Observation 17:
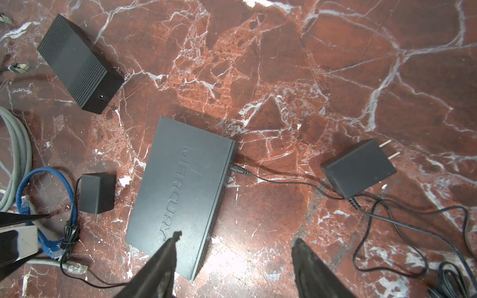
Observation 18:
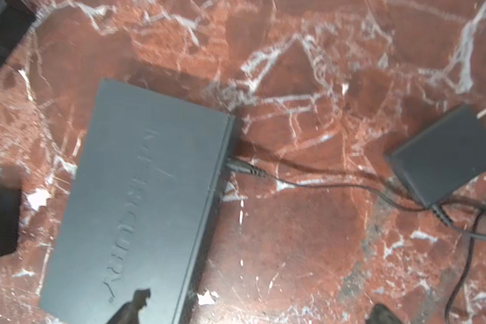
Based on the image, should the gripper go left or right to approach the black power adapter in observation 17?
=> Right.
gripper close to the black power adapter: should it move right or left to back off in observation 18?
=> Left.
